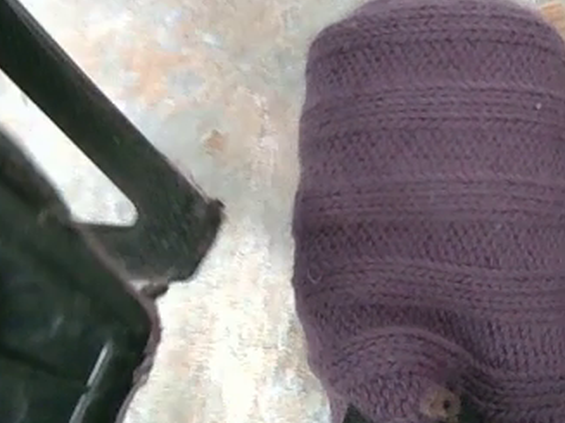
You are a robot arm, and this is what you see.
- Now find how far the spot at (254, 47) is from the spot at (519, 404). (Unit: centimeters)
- 14.3 centimeters or so.
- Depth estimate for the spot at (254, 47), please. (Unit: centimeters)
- 20.1 centimeters, roughly.
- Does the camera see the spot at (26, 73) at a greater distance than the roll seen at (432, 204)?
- yep
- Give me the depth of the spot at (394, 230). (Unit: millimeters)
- Estimated at 95 millimeters.
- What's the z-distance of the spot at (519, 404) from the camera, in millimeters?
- Roughly 85 millimeters.
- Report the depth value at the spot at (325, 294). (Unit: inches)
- Looks like 3.8 inches.
